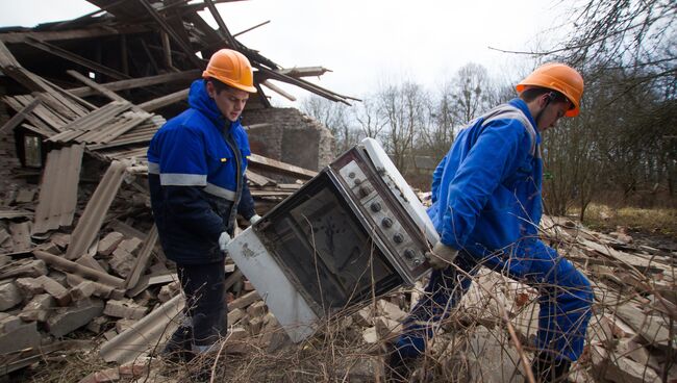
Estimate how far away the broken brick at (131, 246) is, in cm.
449.2
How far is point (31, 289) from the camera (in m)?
3.418
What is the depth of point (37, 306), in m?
3.264
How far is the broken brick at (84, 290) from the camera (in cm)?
356.3
